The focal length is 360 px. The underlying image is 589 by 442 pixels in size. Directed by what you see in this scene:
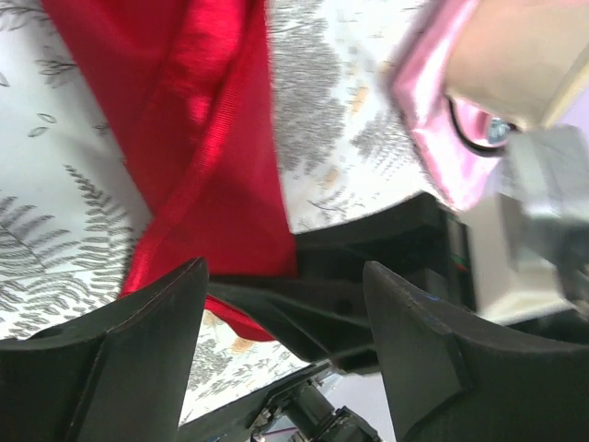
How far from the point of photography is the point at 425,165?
398mm

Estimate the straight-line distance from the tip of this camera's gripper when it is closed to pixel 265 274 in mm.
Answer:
37

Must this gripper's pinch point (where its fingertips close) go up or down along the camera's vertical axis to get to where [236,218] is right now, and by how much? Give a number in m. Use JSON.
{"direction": "up", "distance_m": 0.020}

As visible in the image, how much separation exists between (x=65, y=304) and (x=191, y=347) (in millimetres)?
74

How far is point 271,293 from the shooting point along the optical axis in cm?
17.8

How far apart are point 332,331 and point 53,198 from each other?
0.451ft

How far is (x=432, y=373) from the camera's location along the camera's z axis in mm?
80

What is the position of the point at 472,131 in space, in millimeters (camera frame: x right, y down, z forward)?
(206, -103, 397)

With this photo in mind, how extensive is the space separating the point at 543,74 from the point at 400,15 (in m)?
0.10

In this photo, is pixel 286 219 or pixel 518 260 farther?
pixel 286 219

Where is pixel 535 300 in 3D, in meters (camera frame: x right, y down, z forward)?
(0.095, 0.029, 0.137)

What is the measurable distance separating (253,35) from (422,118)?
7.92 inches

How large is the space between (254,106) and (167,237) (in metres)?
0.07

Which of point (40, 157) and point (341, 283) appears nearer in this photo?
point (40, 157)

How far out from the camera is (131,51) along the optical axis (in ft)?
0.35

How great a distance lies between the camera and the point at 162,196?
0.14 metres

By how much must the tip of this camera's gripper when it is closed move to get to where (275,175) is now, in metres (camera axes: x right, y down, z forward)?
(-0.004, -0.039, 0.003)

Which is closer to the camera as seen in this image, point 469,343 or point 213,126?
point 469,343

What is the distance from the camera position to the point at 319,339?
189mm

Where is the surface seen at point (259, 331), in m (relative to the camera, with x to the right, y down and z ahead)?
(-0.018, 0.070, 0.236)

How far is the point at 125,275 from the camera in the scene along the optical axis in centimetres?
17.8

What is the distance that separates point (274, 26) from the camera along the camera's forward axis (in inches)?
6.12

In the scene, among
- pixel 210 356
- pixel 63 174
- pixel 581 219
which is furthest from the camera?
pixel 210 356

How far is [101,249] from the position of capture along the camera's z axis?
0.520ft

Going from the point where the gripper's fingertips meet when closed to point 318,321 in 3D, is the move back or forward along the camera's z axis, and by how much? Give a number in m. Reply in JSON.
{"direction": "forward", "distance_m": 0.035}

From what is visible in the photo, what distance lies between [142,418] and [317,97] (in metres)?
0.17

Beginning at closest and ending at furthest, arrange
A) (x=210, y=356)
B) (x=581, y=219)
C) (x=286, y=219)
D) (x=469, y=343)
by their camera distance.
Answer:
1. (x=469, y=343)
2. (x=581, y=219)
3. (x=286, y=219)
4. (x=210, y=356)
